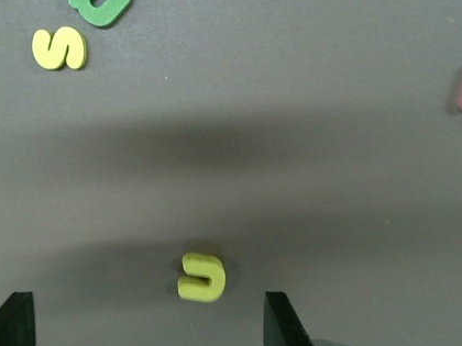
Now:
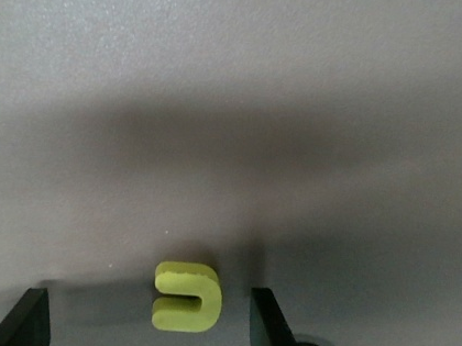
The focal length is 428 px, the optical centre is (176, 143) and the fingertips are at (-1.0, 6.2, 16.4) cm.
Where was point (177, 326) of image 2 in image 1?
[194, 296]
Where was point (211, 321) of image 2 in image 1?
[217, 294]
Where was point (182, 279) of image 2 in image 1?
[199, 266]
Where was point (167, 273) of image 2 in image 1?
[190, 261]
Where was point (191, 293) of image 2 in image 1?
[205, 276]
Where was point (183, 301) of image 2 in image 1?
[199, 280]
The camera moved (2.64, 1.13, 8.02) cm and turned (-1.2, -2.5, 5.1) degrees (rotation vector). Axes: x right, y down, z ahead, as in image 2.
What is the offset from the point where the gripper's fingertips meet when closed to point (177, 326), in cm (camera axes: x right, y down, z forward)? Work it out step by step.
Match in image 1: (194, 296)
Lens distortion: small
Without the rotation = (194, 296) rotated by (1.2, 2.5, -5.1) degrees = (226, 283)
Shift in x = 226 - 177 = 49 px
Pixels from centre = 226 - 176 = 50 px
Depth = (focal length · move right - pixels from centre · move ahead) / shift = (428 · 2.64 - 50 · 8.02) / 49 = (1129.92 - 401) / 49 = 728.92 / 49 = 14.9 cm
Right of the camera = (x - centre x) · depth / focal length = (177 - 176) · 14.9 / 428 = 0.0 cm
Down from the camera = (y - centre y) · depth / focal length = (326 - 143) · 14.9 / 428 = 6.4 cm
Offset = (right, down, depth) - fingertips = (0.0, 6.4, 14.9) - (-1.0, 6.2, 16.4) = (1.0, 0.2, -1.5) cm
Between the fingers? yes
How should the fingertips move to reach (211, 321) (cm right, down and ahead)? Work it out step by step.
Match in image 1: (217, 294)
Lens distortion: small
Without the rotation = (217, 294) rotated by (1.2, 2.5, -5.1) degrees = (248, 280)
Shift in y = 280 - 321 = -41 px
Pixels from centre = 280 - 143 = 137 px
Depth = (focal length · move down - pixels from centre · move ahead) / shift = (428 · 1.13 - 137 · 8.02) / (-41) = (483.64 - 1098.74) / (-41) = -615.1 / (-41) = 15.0 cm
Right of the camera = (x - centre x) · depth / focal length = (211 - 176) · 15.0 / 428 = 1.2 cm
Down from the camera = (y - centre y) · depth / focal length = (321 - 143) · 15.0 / 428 = 6.2 cm
Offset = (right, down, depth) - fingertips = (1.2, 6.2, 15.0) - (-1.0, 6.2, 16.4) = (2.2, 0.0, -1.4) cm
Between the fingers? maybe
